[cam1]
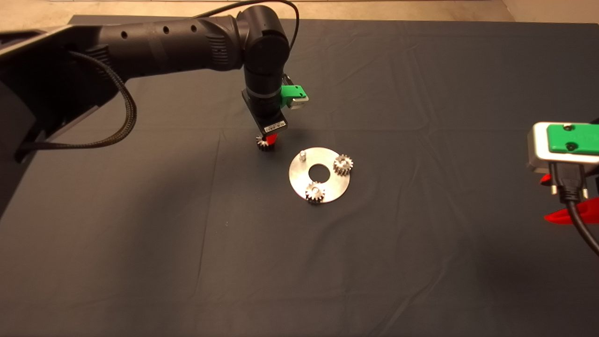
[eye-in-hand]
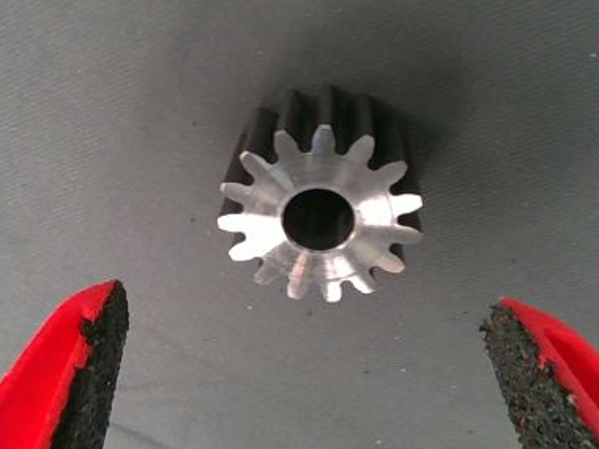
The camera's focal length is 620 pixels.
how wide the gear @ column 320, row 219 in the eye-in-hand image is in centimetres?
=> 3.9 cm wide.
